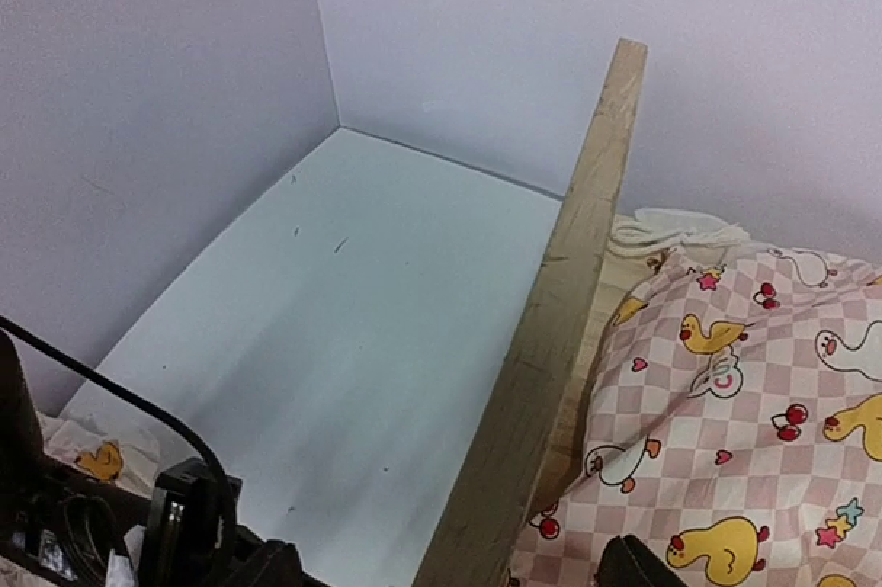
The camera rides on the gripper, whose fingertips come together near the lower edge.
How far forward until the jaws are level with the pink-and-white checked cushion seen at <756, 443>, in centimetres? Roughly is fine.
10
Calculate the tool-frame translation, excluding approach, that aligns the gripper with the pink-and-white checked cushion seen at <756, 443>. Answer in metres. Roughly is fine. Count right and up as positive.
0.15, -0.07
